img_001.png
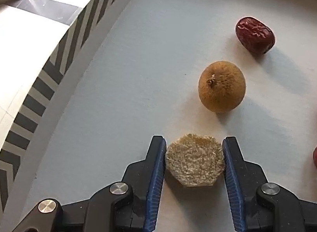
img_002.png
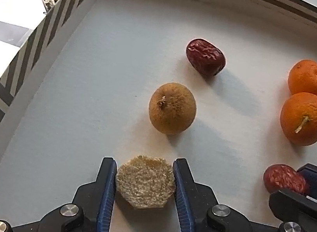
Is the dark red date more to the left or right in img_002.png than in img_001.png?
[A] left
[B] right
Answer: [A]
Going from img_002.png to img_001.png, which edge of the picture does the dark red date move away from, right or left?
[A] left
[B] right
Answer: [A]
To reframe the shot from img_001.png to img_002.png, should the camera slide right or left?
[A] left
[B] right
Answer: [B]
